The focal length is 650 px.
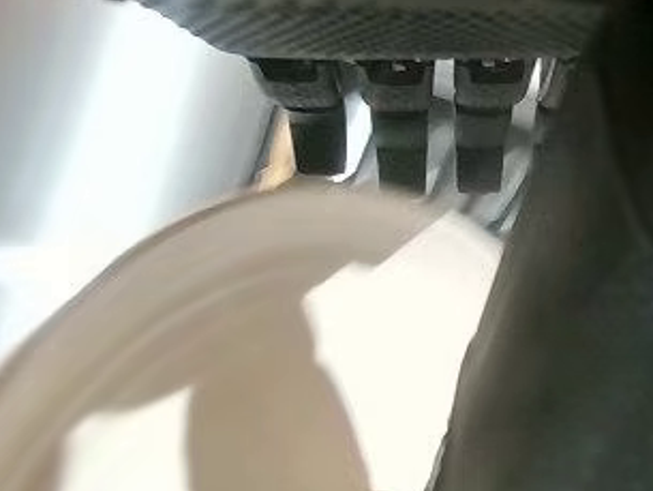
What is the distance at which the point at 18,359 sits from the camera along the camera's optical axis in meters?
0.10

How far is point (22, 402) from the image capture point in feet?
0.34

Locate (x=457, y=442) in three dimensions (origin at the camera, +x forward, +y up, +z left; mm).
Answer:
(74, -23, -15)

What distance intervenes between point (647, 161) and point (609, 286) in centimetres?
1.1

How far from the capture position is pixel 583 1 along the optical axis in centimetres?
5.8

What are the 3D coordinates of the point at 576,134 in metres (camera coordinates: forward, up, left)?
(0.051, 0.009, -0.021)

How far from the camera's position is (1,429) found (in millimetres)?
103

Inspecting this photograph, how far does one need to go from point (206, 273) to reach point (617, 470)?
0.272 ft

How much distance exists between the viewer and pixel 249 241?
0.415 ft

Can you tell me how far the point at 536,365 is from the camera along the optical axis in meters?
0.06

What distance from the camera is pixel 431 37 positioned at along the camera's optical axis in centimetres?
7.3

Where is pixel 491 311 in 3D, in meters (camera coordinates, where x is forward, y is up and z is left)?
(0.067, -0.007, -0.017)

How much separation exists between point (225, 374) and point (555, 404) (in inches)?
3.14

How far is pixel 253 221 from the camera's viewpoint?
128 mm

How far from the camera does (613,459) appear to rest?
57mm

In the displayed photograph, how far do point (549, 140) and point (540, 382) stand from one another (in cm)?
2.3

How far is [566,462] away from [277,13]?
0.06 meters
